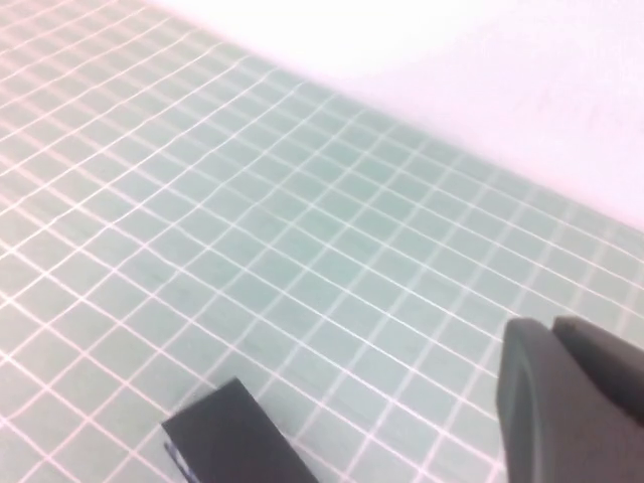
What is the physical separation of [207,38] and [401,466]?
0.664 meters

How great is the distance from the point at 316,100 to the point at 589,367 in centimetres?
75.3

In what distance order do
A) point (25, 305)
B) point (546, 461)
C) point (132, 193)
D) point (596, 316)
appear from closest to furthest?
1. point (546, 461)
2. point (25, 305)
3. point (596, 316)
4. point (132, 193)

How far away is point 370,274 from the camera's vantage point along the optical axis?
0.616 metres

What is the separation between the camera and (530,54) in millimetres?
643

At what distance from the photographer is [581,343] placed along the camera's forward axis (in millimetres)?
103

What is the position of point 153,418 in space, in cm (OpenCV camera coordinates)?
(-13.3, 13.0, 49.0)

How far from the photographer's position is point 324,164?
727 millimetres

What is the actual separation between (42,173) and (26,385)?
264mm

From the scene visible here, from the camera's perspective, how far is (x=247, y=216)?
65.4cm

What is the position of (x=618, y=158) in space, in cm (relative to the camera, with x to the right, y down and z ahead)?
(31.9, -10.3, 65.9)

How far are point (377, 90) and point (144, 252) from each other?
0.370 metres

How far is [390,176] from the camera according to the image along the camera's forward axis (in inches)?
28.48

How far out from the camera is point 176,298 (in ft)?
1.875

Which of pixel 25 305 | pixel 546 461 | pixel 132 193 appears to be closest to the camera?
pixel 546 461

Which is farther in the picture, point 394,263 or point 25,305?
point 394,263

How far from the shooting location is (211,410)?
18.15 inches

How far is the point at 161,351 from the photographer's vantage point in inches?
20.94

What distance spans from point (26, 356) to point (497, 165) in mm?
556

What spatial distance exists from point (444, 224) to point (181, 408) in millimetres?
345

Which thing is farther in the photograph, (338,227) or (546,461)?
(338,227)

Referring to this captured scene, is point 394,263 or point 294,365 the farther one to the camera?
point 394,263

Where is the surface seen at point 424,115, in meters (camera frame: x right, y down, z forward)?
(0.131, -0.175, 0.767)
